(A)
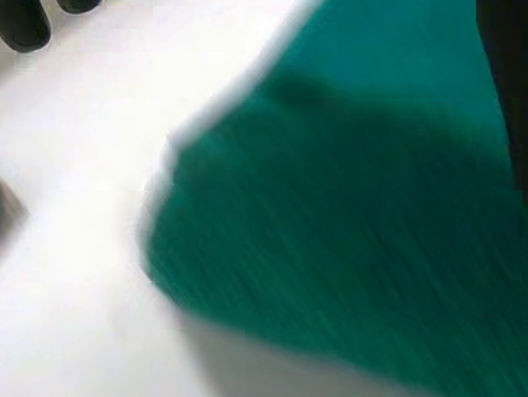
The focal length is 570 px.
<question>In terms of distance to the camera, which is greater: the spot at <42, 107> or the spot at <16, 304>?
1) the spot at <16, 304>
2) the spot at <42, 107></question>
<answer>2</answer>
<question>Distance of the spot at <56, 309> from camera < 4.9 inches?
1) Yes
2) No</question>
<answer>2</answer>
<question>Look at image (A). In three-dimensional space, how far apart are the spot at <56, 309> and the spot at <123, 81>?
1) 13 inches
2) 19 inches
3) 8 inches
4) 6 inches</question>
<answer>3</answer>
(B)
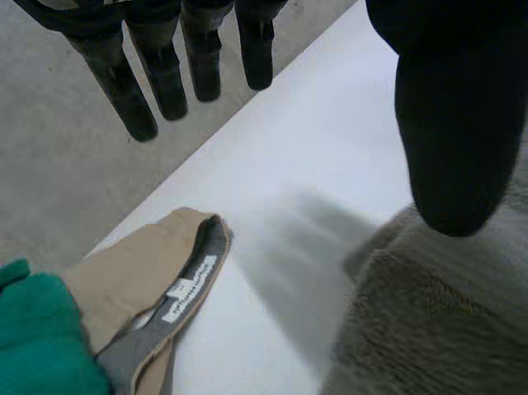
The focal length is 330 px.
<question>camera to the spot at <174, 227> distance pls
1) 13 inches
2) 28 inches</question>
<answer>1</answer>
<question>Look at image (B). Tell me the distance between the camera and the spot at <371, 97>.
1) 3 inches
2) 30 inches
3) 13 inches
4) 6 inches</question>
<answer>3</answer>
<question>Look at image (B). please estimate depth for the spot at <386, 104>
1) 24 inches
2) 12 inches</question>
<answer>2</answer>
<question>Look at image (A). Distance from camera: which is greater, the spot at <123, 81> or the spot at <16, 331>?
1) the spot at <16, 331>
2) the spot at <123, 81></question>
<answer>2</answer>
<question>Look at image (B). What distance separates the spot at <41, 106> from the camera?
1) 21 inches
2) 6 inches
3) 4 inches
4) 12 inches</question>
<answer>1</answer>
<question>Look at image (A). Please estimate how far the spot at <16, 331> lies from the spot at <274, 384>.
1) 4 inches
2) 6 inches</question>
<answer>2</answer>
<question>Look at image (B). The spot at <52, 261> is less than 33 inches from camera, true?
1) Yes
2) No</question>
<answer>1</answer>
